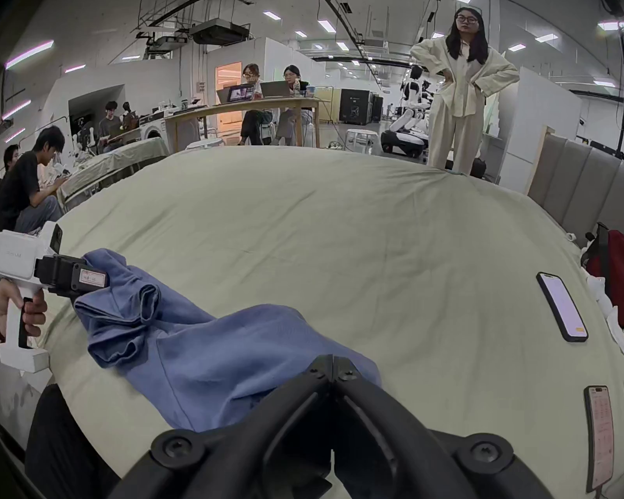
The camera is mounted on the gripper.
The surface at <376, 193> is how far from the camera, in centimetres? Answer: 54.2 centimetres
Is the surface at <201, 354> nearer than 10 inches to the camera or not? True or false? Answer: True
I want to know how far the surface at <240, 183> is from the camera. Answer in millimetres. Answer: 599 millimetres
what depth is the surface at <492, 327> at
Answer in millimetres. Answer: 212 millimetres
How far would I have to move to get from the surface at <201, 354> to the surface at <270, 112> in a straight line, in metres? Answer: 3.082 metres
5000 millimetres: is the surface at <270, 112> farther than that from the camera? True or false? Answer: False
